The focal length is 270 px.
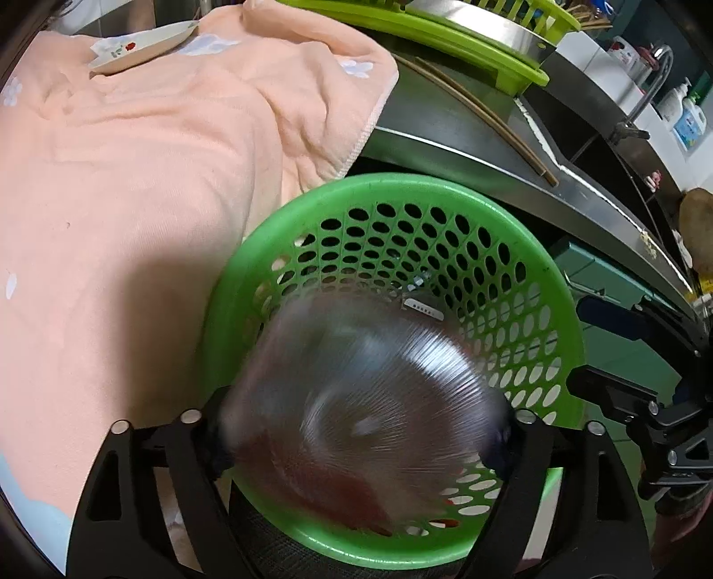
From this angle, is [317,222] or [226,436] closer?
[226,436]

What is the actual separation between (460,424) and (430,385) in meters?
0.018

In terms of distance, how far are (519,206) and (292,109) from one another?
0.203 meters

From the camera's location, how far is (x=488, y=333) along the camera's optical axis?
0.267m

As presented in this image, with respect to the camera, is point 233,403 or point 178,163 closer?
point 233,403

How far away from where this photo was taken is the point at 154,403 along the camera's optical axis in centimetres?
8.8

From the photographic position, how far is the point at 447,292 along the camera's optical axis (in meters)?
0.295

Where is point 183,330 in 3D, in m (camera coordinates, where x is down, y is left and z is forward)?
(0.020, 0.080, 0.107)

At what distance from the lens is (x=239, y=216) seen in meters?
0.138

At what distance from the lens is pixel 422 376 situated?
0.293ft

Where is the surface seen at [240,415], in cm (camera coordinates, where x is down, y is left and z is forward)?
(4.2, 3.9, 7.9)

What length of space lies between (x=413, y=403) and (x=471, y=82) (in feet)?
1.249

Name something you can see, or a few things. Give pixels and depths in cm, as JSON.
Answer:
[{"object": "green perforated basket", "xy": [312, 214], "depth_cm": 17.3}]

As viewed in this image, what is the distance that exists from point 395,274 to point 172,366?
0.786ft

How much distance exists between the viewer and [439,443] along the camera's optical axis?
0.262 ft

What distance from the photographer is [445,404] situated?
0.085 metres

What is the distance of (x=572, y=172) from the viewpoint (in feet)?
0.740

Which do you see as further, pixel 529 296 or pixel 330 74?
pixel 529 296
